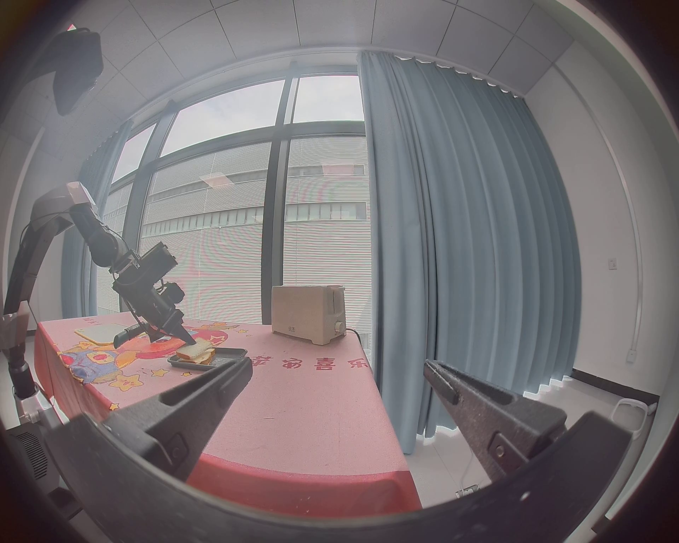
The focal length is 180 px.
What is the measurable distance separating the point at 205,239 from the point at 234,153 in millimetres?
637

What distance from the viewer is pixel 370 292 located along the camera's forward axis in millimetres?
974

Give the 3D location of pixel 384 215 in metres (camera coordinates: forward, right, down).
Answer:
(0.741, 0.184, -0.232)

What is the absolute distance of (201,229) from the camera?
1.05 m

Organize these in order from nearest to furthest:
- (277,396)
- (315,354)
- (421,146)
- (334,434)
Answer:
(334,434), (277,396), (315,354), (421,146)

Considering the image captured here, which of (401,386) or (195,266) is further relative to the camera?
(195,266)

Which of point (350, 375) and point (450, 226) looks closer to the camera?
point (350, 375)

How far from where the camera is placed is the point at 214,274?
1.04 meters

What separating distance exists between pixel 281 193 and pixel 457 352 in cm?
116.6

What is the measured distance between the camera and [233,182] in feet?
3.42

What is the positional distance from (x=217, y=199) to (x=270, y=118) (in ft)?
2.29

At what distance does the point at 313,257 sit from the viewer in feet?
3.27

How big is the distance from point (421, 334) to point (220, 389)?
0.68m

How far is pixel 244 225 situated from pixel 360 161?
785 mm

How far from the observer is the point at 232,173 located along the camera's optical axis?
3.437 ft

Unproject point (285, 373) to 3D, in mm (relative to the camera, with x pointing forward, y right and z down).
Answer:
(314, -106, 195)

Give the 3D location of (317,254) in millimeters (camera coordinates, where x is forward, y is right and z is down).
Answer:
(994, -130, -90)

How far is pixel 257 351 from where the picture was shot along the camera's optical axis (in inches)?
16.13

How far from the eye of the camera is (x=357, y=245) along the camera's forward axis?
0.97 meters

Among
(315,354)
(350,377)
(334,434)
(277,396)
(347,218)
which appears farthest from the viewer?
(347,218)

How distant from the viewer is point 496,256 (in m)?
0.51

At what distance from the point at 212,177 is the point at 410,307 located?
4.864 feet
